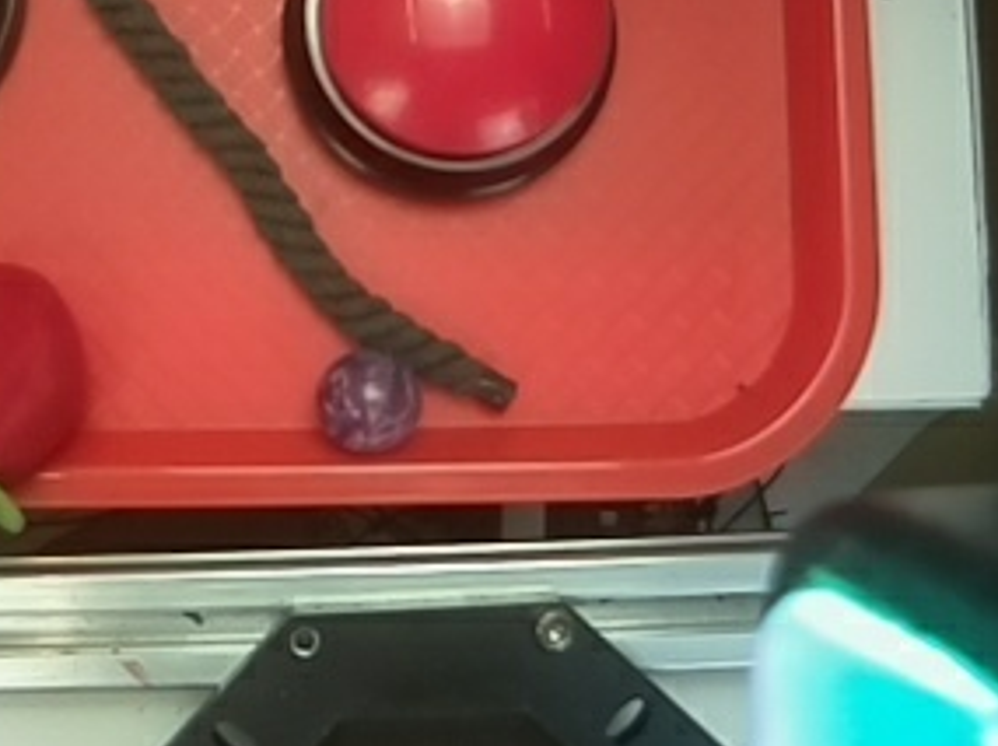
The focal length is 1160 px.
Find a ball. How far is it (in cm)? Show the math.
Position in the image: (369, 401)
Opposite edges: (371, 351), (371, 453)
Apparent size = 453 − 351 = 102 px
Actual size ≈ 2.5 cm
Distance = focal length × actual size ÷ apparent size = 1160 × 2.5 ÷ 102 = 28.4 cm
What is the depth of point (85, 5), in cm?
30.9
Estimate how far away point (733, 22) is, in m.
0.315
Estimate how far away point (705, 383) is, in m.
0.307
